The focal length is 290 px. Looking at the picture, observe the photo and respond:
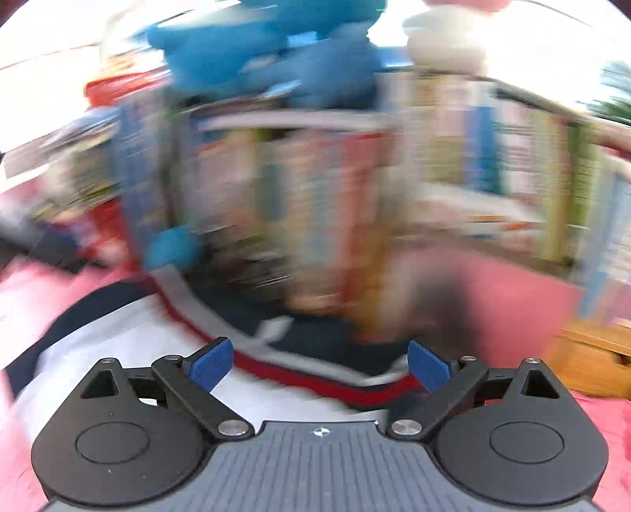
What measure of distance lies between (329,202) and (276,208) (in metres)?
0.071

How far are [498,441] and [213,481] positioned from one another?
0.182ft

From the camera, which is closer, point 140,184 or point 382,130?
point 382,130

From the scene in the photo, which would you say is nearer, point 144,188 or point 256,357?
point 256,357

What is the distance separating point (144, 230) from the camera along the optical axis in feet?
1.281

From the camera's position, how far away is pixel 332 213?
32.2 cm

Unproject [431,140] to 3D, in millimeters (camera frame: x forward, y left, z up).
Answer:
(272, -114, 140)

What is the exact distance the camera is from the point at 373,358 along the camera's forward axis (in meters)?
0.245

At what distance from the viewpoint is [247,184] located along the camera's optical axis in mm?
346

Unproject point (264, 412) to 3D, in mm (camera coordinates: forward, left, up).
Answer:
(195, 44, -105)

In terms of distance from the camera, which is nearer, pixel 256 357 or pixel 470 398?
pixel 470 398

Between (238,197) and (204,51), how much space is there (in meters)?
0.202

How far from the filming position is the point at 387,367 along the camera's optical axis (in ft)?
0.776

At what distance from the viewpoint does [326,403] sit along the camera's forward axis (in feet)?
0.681

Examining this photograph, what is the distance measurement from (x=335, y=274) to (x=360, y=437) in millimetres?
283

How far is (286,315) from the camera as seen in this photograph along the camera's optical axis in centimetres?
29.0

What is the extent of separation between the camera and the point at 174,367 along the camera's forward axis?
0.079 meters
